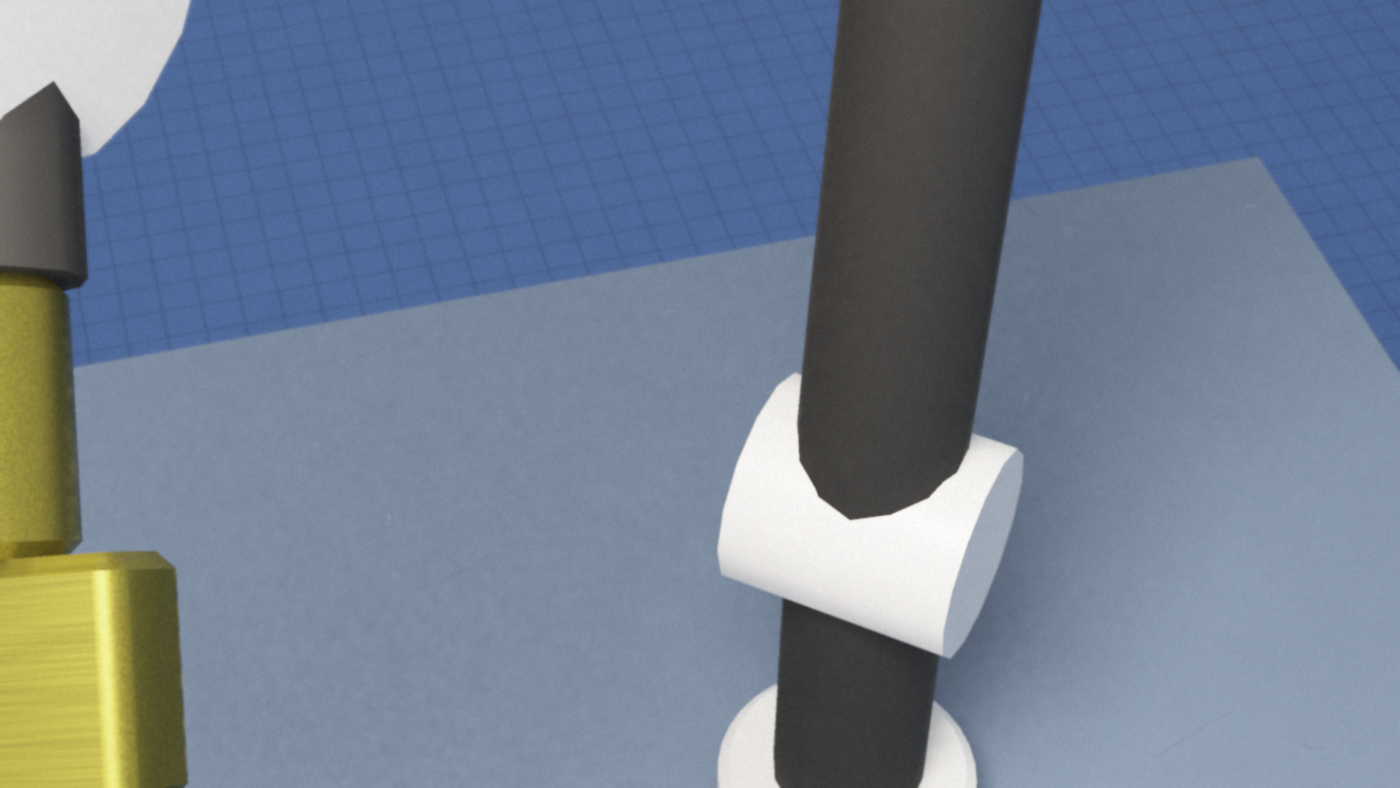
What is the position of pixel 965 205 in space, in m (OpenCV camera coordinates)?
(0.078, -0.055, 0.764)

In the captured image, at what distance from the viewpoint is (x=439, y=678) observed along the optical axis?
1.05 meters

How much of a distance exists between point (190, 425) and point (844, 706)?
1.227 feet

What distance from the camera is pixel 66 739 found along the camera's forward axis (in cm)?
45.6

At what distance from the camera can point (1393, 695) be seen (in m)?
1.06

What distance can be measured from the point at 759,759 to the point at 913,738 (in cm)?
7.2

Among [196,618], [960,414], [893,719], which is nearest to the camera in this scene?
[960,414]

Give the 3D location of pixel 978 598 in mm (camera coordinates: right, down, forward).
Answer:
(95, 70, 891)

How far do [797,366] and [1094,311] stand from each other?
14.4 centimetres

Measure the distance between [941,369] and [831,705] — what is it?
0.533ft

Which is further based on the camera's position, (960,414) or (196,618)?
(196,618)

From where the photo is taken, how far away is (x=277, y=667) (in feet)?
3.47

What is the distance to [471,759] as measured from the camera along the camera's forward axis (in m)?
1.03

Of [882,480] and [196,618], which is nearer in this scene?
[882,480]

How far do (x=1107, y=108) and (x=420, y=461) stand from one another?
1.53 m

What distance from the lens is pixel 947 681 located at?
105.8 centimetres

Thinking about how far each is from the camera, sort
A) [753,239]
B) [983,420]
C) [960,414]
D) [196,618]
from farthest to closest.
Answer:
[753,239], [983,420], [196,618], [960,414]

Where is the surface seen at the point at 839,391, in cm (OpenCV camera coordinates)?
(4.4, -0.1, 81.8)

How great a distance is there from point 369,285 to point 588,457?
1.24m

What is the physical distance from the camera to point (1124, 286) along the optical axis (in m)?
1.22

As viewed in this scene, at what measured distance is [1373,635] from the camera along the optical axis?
1078mm

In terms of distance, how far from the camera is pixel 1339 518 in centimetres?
112.3
